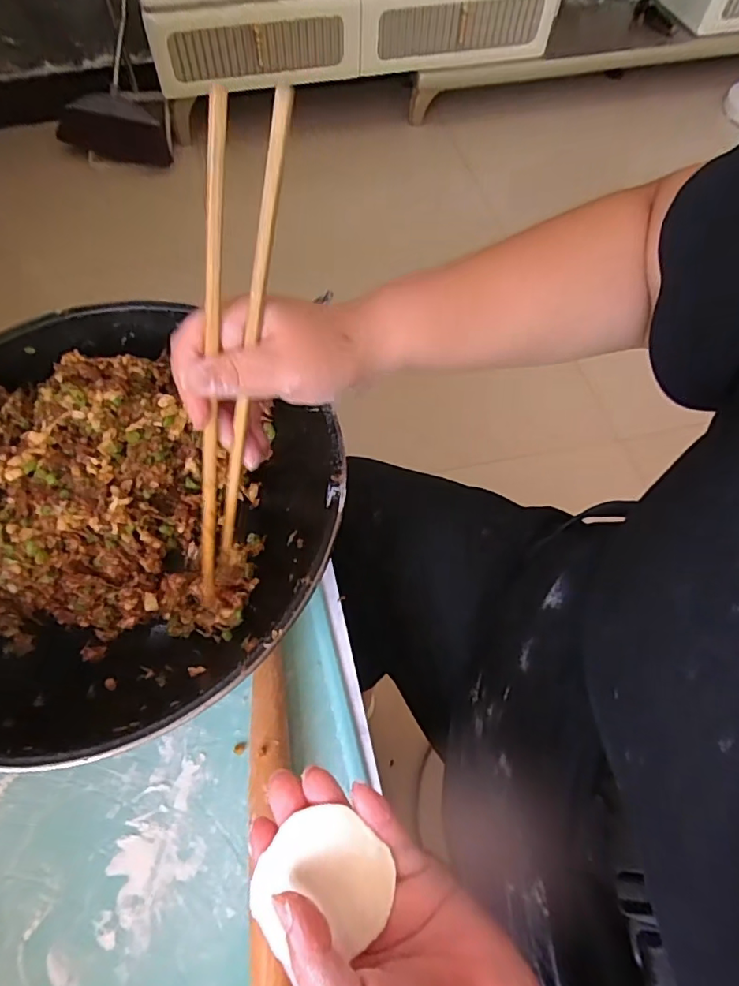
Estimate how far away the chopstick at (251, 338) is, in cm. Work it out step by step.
Opposite edges: (287, 84), (222, 557)
Real size: about 24.5 cm
Apparent size = sqrt((287 - 222)^2 + (557 - 84)^2) = 477 px
Focal length: about 530 px
Depth = focal length * real size / apparent size = 530 * 24.5 / 477 = 27.2 cm
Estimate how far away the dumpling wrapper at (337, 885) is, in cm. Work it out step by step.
Opposite edges: (291, 815), (290, 977)
Real size: about 6.8 cm
Apparent size = sqrt((291 - 290)^2 + (977 - 815)^2) = 162 px
Depth = focal length * real size / apparent size = 530 * 6.8 / 162 = 22.2 cm
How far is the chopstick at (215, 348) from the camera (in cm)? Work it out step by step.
Opposite edges: (218, 86), (205, 601)
Real size: about 27.0 cm
Apparent size = sqrt((218 - 205)^2 + (601 - 86)^2) = 515 px
Depth = focal length * real size / apparent size = 530 * 27.0 / 515 = 27.8 cm
